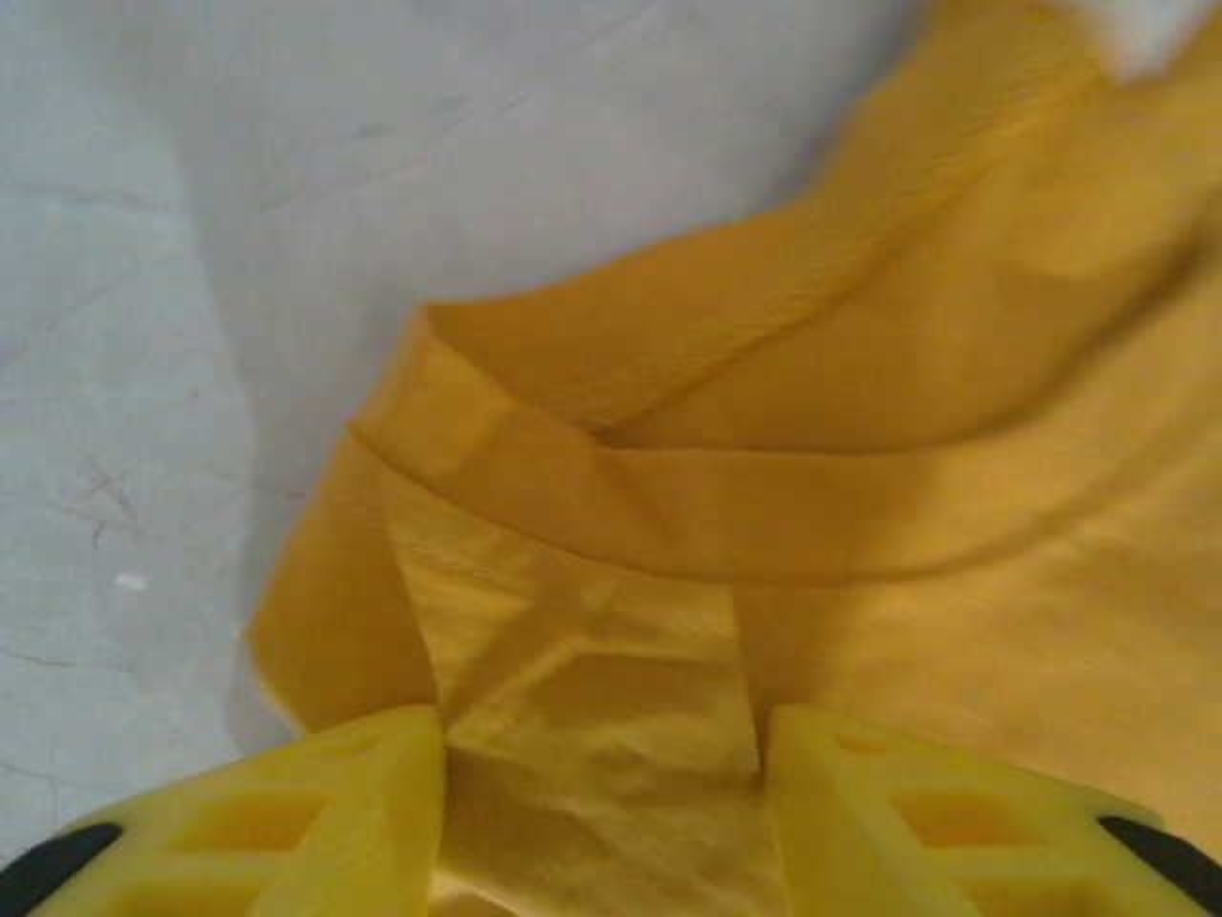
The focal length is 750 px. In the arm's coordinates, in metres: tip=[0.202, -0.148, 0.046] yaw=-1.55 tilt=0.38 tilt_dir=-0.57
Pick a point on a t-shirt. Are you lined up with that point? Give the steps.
T-shirt: pixel (898, 575)
Where the gripper would land: (601, 734)
Error right in the image: about 0.046 m
Error up in the image: about 0.016 m
Image right, in the arm's axes = (cos(yaw), sin(yaw)) = (cos(-1.55), sin(-1.55)) = (0.021, -1.000)
Image up, in the arm's axes = (-sin(yaw), cos(yaw)) = (1.000, 0.021)
Move = error right * image right + error up * image up = 0.046 * (0.021, -1.000) + 0.016 * (1.000, 0.021) = (0.017, -0.046) m
New position = tip + move = (0.202, -0.148) + (0.017, -0.046) = (0.219, -0.194) m
Distance to move = sqrt(0.017^2 + (-0.046)^2) = 0.049 m
Lined up (within 0.02 m)? 0.049 >= 0.02, so no
